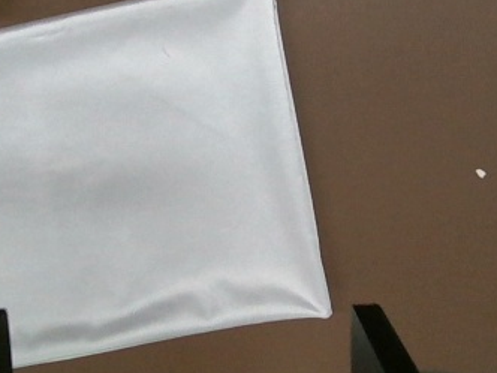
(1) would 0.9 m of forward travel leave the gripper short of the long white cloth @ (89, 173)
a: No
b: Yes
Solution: a
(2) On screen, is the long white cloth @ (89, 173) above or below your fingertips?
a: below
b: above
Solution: b
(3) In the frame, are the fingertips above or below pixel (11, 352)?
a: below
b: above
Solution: b
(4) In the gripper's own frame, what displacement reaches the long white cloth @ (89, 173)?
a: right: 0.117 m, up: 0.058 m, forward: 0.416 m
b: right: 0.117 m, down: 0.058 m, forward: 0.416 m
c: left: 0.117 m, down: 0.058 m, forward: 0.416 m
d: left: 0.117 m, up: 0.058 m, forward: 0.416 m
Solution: c
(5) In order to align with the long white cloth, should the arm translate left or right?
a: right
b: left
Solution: b
